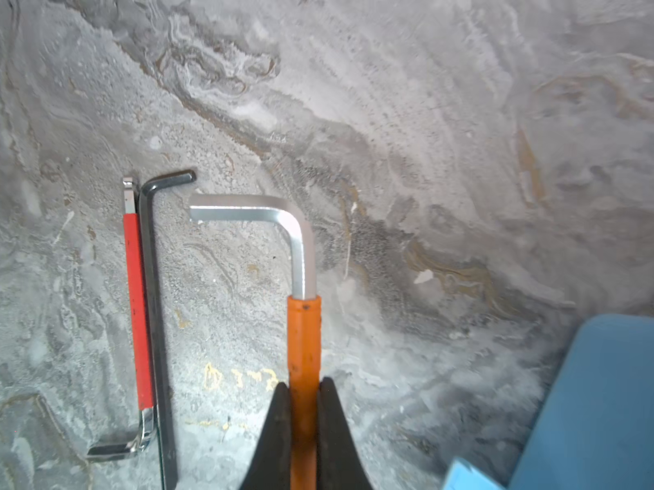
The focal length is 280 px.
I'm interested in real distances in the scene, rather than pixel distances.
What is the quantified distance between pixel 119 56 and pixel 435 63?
24.8 cm

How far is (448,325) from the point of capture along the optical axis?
0.18 meters

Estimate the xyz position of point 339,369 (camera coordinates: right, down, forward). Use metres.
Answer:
(0.007, 0.077, 0.183)

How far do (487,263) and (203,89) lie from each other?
0.23 m

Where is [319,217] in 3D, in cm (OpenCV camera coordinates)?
(-0.7, -1.8, 19.2)

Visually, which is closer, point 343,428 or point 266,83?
point 343,428

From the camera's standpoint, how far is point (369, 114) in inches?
7.78

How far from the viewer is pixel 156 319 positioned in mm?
186

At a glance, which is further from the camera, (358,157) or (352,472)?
(358,157)

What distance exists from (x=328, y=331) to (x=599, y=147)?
0.20 meters

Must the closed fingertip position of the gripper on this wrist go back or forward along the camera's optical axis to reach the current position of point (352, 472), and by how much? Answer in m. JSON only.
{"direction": "back", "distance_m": 0.033}

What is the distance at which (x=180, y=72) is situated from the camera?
20.3cm

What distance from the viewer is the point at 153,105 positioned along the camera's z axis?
0.660 ft

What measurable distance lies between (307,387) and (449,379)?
13.3 centimetres

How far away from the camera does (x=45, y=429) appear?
18.0 centimetres

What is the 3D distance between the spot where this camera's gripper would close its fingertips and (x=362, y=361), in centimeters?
9.7

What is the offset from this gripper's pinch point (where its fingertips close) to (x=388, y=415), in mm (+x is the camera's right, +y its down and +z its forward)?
(50, 52, 86)

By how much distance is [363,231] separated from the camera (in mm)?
190

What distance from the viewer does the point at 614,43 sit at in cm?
19.9

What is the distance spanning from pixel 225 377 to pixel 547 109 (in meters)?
0.27

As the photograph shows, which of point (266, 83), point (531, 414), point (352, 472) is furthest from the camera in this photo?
point (266, 83)

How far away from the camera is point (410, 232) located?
19.0 centimetres

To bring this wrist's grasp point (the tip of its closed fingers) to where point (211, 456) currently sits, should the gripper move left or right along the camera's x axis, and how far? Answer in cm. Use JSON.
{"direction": "left", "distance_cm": 6.6}

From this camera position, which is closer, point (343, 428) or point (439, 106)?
point (343, 428)

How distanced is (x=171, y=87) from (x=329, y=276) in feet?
0.61

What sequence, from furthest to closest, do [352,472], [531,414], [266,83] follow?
[266,83] → [531,414] → [352,472]

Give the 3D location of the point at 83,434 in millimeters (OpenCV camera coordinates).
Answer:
(-176, 128, 180)
